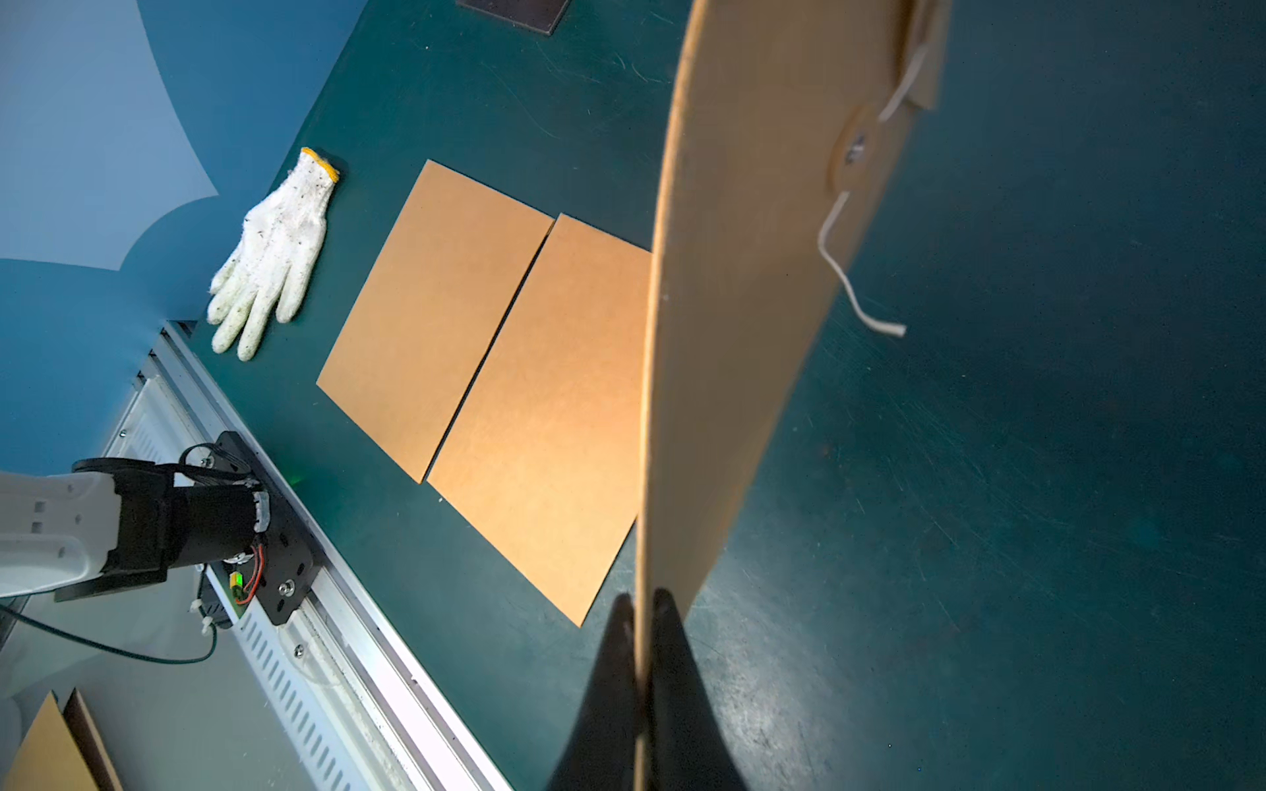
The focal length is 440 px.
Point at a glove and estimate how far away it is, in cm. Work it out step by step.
Pixel: (266, 273)
Endpoints: (226, 350), (325, 161)
Span in the image = √((325 - 226)² + (350 - 161)²) = 213 px
Real span ≈ 23.2 cm
Depth = focal length · real span / span in the image = 440 · 23.2 / 213 = 47.9 cm
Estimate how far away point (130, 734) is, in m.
0.446
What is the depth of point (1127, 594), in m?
0.209
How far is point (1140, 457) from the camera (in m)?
0.216
